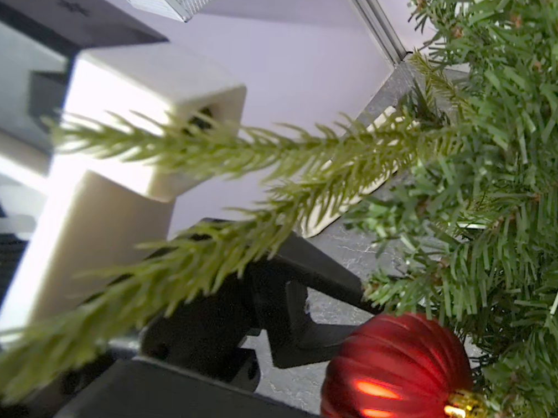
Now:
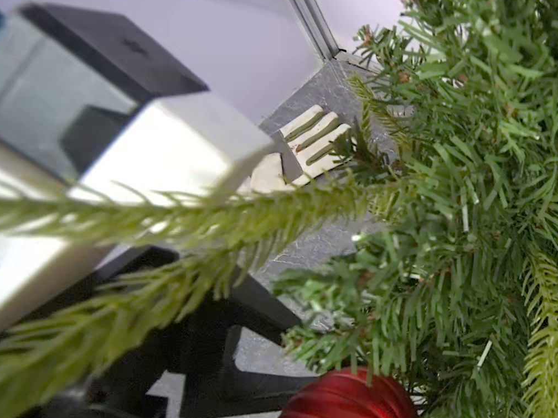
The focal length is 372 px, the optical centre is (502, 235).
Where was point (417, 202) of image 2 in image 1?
[473, 135]
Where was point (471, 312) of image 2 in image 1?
[539, 257]
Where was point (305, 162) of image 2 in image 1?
hidden
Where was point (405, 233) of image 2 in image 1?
[462, 161]
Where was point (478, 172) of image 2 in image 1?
[533, 102]
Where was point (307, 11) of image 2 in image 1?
[375, 20]
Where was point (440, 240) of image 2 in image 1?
[497, 169]
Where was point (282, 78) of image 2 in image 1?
[359, 86]
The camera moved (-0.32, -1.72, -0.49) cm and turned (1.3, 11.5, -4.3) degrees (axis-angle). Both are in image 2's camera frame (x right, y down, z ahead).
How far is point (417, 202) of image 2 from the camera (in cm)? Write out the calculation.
Match in image 1: (473, 135)
Lens distortion: small, but non-square pixels can throw off triangulation
Depth by eye ≈ 11.1 cm
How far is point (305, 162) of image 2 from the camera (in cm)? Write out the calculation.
Match in image 1: hidden, so can't triangulate
Depth by eye ≈ 58.4 cm
